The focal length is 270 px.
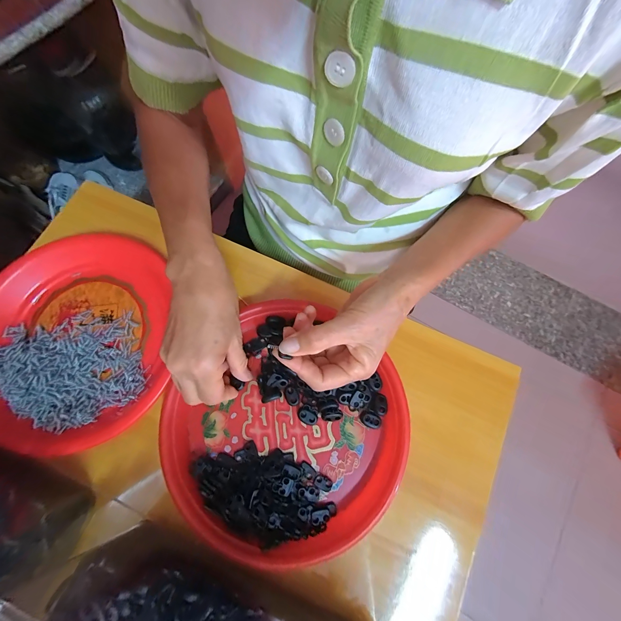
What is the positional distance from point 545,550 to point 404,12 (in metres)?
1.235

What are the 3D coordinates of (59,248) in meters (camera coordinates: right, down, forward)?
(-0.304, -0.075, 0.329)

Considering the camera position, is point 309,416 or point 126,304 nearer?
point 309,416

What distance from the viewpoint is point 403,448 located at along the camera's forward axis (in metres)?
0.263

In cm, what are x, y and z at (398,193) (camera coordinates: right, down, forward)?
(6.6, -8.7, 20.4)

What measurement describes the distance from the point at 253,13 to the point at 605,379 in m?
1.255

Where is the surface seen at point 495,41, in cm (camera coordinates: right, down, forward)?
(8.8, -12.8, 12.9)

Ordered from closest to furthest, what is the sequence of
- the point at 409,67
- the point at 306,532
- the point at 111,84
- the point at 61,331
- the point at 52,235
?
1. the point at 409,67
2. the point at 306,532
3. the point at 61,331
4. the point at 52,235
5. the point at 111,84

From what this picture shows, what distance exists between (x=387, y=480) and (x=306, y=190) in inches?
11.51

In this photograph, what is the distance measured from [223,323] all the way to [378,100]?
0.191 meters

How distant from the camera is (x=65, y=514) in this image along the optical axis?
247 mm

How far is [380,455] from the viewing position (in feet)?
0.914

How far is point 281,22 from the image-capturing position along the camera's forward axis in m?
0.155

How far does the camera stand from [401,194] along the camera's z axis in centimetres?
20.4

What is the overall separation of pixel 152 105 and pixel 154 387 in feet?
0.925

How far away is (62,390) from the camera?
0.281m

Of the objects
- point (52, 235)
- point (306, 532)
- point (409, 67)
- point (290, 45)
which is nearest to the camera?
point (409, 67)

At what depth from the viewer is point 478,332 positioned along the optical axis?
0.868 meters

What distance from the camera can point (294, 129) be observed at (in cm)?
21.0

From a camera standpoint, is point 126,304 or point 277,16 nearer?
point 277,16

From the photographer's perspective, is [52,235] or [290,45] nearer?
[290,45]

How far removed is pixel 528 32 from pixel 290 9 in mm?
120

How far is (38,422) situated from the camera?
277 millimetres
